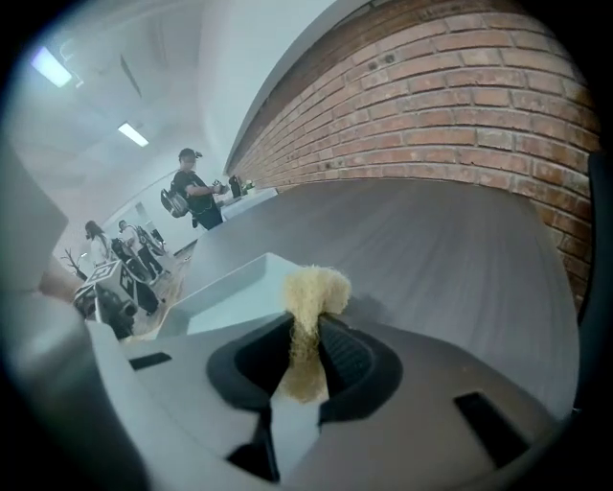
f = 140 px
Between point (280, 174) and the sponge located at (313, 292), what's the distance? 134.6 cm.
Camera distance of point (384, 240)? 23.3 cm.
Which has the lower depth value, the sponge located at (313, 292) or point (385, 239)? The sponge located at (313, 292).
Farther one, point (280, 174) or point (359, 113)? Point (280, 174).
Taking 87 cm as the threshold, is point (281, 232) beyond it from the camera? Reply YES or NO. NO.
